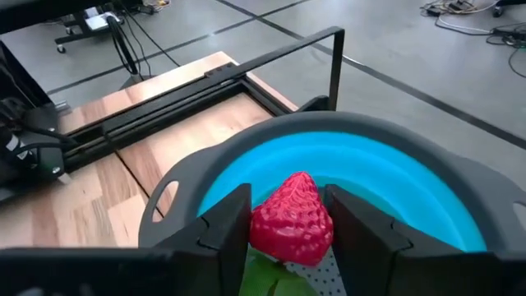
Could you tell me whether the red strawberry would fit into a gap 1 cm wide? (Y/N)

N

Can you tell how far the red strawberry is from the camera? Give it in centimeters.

8.7 cm

